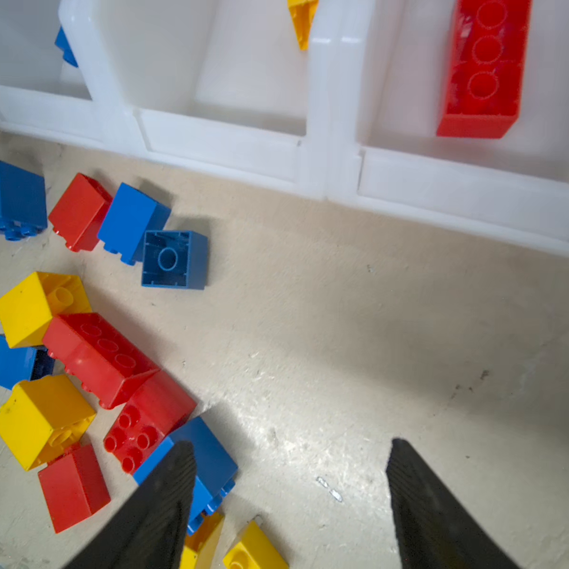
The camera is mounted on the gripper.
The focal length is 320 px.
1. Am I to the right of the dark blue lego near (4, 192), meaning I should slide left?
yes
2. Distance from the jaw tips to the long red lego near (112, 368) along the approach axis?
3.3 in
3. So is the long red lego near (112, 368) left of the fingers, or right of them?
left
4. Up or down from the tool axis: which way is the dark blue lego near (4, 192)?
up
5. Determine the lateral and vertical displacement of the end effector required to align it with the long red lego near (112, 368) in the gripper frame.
4.0 in to the left / 1.5 in down
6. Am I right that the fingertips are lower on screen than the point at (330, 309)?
yes
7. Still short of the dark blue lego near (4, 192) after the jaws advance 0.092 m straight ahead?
yes
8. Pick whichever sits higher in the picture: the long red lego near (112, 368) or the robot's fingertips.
the long red lego near (112, 368)
